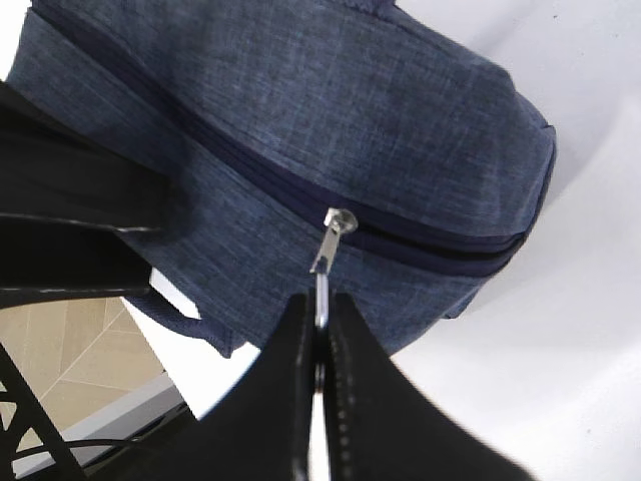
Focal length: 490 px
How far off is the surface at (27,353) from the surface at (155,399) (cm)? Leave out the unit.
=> 84.0
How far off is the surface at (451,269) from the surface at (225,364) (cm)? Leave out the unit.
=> 24.5
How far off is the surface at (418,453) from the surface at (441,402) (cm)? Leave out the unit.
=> 26.3
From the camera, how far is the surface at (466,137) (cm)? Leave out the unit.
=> 14.4
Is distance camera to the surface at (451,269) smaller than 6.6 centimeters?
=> no
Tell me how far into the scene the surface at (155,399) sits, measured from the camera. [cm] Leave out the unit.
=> 85.8
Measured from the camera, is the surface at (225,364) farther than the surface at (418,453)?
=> yes
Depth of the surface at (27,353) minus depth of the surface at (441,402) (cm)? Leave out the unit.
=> 115.7
